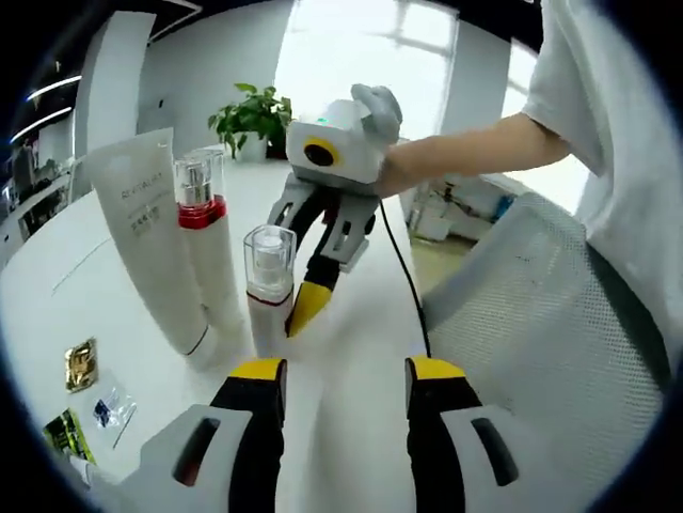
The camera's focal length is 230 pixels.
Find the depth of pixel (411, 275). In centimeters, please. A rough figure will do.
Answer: Somewhere near 33 centimeters.
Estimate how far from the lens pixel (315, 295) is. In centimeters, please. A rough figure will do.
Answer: It's 16 centimeters away.
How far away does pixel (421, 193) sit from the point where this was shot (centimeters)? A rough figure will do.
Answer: Depth: 207 centimeters.
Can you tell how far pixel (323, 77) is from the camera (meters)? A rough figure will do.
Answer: That's 1.76 meters.
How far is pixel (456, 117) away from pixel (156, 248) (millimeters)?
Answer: About 2546 millimeters apart.
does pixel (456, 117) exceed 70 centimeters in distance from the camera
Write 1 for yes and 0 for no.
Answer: 1
